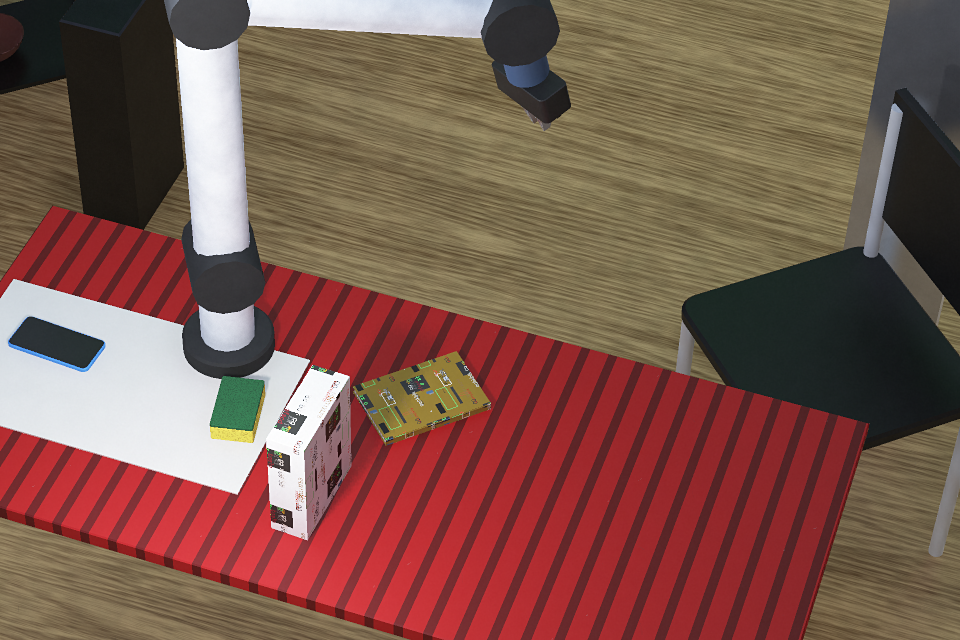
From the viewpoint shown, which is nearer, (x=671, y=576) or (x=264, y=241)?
(x=671, y=576)

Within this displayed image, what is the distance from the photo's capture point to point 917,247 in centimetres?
435.6

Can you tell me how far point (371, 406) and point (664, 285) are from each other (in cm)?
154.4

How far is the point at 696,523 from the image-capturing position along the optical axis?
355.8cm

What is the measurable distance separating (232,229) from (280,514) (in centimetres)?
42.6

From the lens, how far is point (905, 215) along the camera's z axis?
436.5 centimetres

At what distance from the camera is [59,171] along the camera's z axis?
5310 mm

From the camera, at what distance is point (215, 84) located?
3338 mm

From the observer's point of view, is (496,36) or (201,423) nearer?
(496,36)

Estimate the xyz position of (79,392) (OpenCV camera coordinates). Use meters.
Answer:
(-0.617, 0.112, 3.704)

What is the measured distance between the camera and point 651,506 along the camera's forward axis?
11.741 feet

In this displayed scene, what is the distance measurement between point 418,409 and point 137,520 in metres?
0.464

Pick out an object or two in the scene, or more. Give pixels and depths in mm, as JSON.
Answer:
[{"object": "book", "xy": [421, 398], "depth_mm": 3700}, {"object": "box", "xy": [309, 452], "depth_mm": 3399}]

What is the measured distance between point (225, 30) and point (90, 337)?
721 mm

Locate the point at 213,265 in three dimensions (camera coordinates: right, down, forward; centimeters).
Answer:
(-39.5, -8.1, 356.3)

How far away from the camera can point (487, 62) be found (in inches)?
220.75

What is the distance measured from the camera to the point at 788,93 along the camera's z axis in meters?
5.558

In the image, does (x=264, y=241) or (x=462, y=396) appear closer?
(x=462, y=396)
